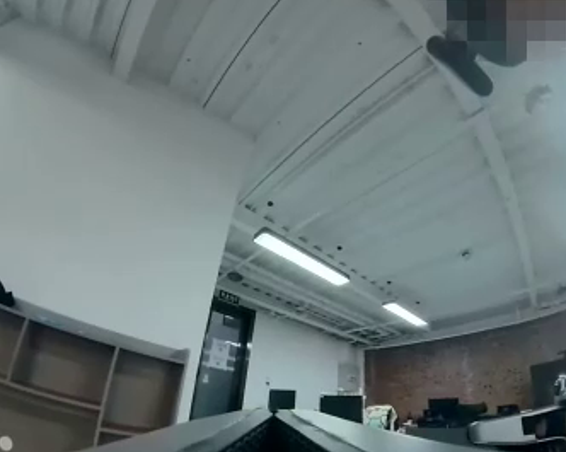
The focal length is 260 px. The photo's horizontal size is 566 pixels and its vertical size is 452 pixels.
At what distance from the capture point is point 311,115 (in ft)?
5.713

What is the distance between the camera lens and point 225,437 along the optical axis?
67 mm

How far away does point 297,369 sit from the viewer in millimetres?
4123

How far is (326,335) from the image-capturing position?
4.915 metres

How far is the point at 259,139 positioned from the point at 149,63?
36.16 inches

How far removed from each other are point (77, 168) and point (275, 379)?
4077mm

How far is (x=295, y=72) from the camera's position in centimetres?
152.9

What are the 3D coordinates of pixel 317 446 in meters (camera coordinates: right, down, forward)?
(0.013, 0.071, 0.064)

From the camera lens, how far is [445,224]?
7.822ft

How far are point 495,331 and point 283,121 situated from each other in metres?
4.740

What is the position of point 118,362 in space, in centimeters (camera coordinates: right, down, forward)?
(-60.8, 47.8, 74.4)

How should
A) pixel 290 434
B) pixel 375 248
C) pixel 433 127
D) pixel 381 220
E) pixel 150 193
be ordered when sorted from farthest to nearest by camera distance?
1. pixel 375 248
2. pixel 381 220
3. pixel 433 127
4. pixel 150 193
5. pixel 290 434

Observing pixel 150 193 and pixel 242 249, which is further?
pixel 242 249

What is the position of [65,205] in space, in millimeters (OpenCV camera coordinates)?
(-880, -122, 868)

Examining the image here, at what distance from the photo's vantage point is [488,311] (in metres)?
3.664

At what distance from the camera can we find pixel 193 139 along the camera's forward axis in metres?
1.501

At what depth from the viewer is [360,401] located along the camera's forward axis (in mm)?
2084

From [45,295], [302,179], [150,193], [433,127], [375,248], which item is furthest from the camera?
[375,248]

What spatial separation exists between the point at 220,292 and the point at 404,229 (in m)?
2.386

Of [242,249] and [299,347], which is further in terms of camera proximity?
[299,347]

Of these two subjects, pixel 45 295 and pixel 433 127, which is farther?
pixel 433 127

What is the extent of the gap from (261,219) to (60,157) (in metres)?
1.857

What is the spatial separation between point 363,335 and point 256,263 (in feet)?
10.726
